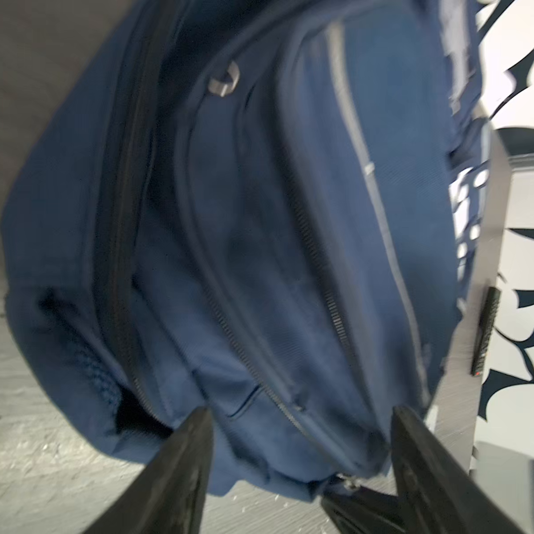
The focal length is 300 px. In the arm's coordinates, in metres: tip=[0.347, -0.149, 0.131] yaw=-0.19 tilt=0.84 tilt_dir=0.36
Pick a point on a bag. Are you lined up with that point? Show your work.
Bag: at (236, 190)
Spot straight below the gripper: (197, 367)
Error right in the image ~ 0.012 m
Error up in the image ~ 0.077 m
Image right, in the arm's axes = (cos(yaw), sin(yaw)) = (cos(-0.19), sin(-0.19)) = (0.982, -0.189)
Image up, in the arm's axes = (-sin(yaw), cos(yaw)) = (0.189, 0.982)
Move = error right * image right + error up * image up = 0.012 * (0.982, -0.189) + 0.077 * (0.189, 0.982) = (0.026, 0.073) m
New position = tip + move = (0.347, -0.149) + (0.026, 0.073) = (0.373, -0.076) m
Distance to move = sqrt(0.026**2 + 0.073**2) = 0.077 m
Lined up (within 0.02 m)? 0.077 >= 0.02, so no
